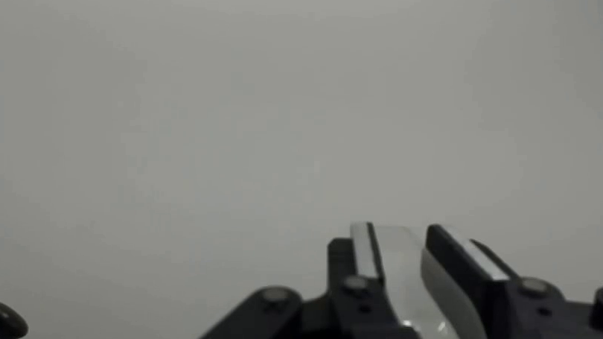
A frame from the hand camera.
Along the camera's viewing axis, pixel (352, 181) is 0.95m out.
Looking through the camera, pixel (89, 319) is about 0.85m away.
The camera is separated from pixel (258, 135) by 0.98m.
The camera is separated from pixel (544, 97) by 1.07m.
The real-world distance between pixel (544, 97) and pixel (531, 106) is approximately 0.04m.
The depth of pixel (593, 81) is 1.10m.
